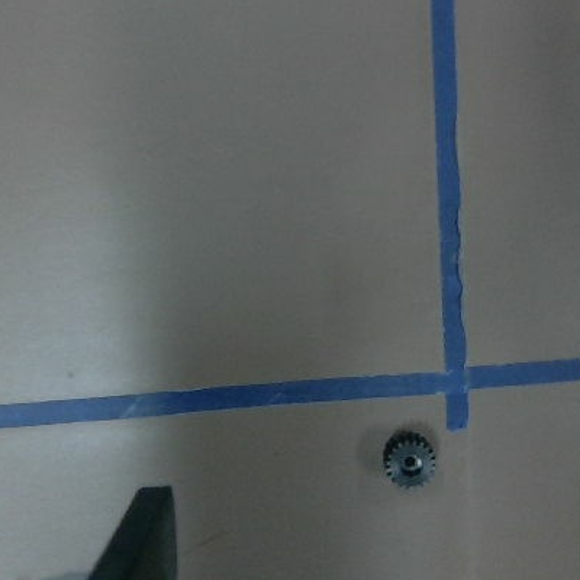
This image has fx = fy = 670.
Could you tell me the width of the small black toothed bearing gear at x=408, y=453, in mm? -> 22 mm
